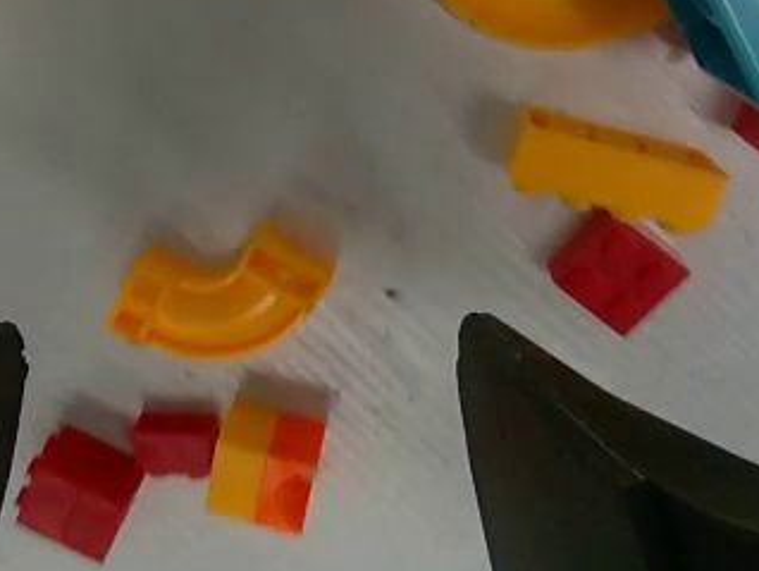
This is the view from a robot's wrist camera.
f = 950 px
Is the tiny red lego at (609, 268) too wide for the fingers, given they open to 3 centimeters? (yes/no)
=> No
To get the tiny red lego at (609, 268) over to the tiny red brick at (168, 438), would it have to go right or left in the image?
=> Left
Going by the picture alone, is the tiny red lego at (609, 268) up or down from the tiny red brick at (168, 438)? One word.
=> Up
